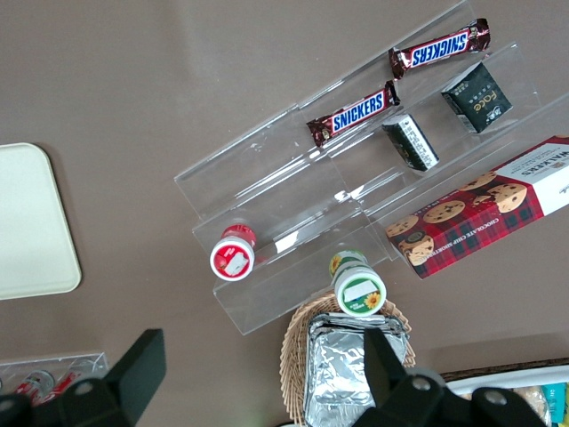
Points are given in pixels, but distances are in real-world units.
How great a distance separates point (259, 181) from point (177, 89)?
0.187 meters

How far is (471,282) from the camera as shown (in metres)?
0.622

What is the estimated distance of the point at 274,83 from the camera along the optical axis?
542mm

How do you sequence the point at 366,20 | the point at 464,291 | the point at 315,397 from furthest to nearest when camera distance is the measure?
1. the point at 464,291
2. the point at 315,397
3. the point at 366,20

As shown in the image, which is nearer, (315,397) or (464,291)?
(315,397)

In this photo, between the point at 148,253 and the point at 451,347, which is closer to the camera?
the point at 148,253

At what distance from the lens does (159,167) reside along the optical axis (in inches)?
22.25

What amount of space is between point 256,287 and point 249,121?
0.257m

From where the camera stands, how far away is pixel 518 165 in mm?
444

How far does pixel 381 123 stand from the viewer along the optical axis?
51.3 cm

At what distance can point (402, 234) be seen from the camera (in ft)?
1.486

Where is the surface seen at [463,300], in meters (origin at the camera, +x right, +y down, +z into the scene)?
(0.309, 0.159, 0.631)

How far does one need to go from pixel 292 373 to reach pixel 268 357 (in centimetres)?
5.9

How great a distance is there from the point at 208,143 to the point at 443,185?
384mm

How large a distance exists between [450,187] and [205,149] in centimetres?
40.0

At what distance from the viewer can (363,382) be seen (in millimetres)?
569

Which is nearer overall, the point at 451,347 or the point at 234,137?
the point at 234,137

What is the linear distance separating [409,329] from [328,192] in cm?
25.9

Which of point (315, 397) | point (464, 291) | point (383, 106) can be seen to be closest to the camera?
point (383, 106)

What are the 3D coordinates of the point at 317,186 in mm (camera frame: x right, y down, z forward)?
(45, -40, 576)

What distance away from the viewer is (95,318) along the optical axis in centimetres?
63.2

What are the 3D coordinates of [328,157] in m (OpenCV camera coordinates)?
(0.062, -0.087, 0.569)

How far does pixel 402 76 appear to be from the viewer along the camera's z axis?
51.3 cm
